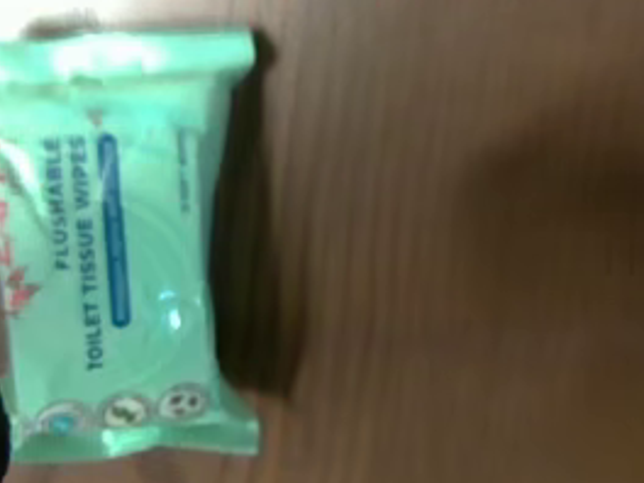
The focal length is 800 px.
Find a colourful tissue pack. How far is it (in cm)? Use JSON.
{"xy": [79, 118], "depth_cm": 19.8}
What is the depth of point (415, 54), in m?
0.228
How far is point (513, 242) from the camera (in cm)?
24.1
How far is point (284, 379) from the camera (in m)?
0.253
